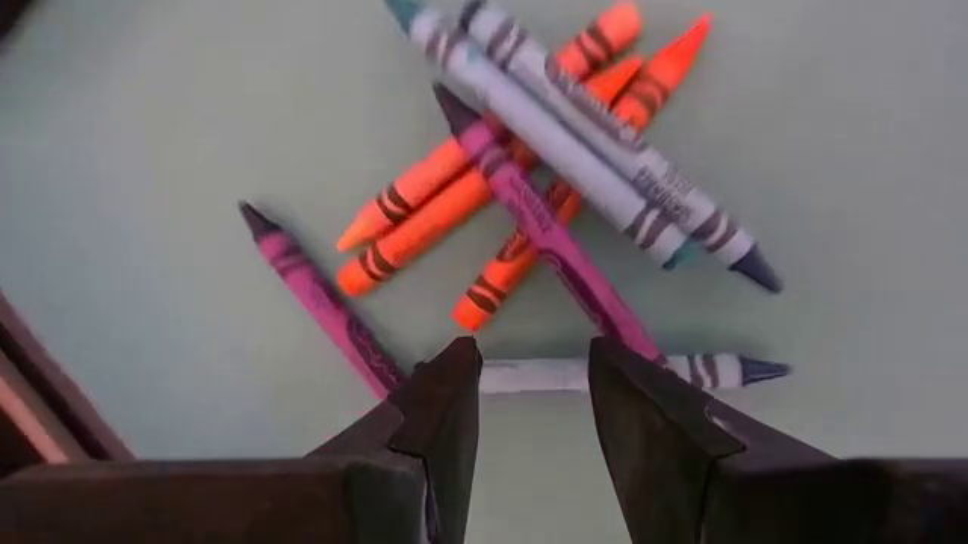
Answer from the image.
What's the sideways correction so the jaws line up with the blue-grey crayon at (711,369)? Reply in plain English. Estimate: 0.043 m to the right.
What's the along-axis gap between the gripper tips and the blue-grey crayon at (711,369)? Reply in plain English. 0.006 m in the pointing direction.
how much up/down does the arm need to go, in the gripper's own frame, to face the blue-grey crayon at (711,369) straight on
Reply in plain English. It's 0.006 m down.
